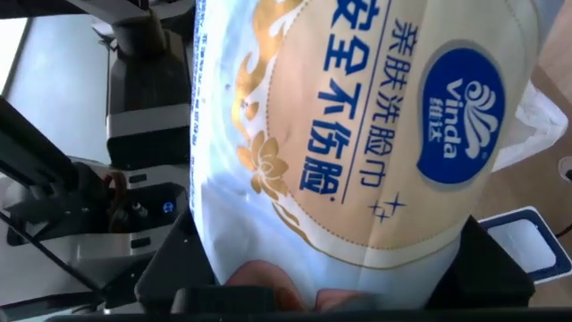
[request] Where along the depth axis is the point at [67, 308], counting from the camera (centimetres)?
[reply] Approximately 39.3cm.
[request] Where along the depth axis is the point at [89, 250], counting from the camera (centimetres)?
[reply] Approximately 39.6cm.
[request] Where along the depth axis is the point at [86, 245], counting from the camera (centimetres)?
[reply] Approximately 39.9cm.
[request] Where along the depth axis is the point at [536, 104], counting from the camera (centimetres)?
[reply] Approximately 43.0cm.
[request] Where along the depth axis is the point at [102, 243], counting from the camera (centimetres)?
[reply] Approximately 40.9cm.
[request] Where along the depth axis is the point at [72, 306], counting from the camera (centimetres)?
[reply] Approximately 39.6cm.
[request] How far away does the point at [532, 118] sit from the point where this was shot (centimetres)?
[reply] Approximately 42.9cm.
